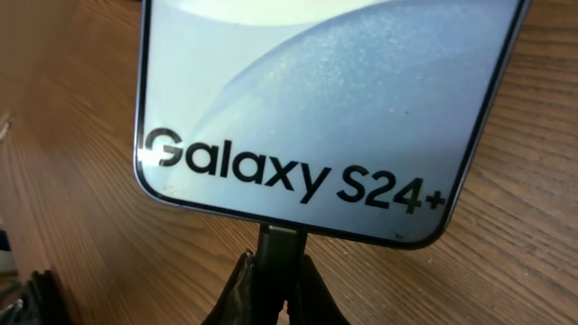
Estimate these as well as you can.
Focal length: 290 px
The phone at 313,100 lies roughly 57 millimetres from the fingertips.
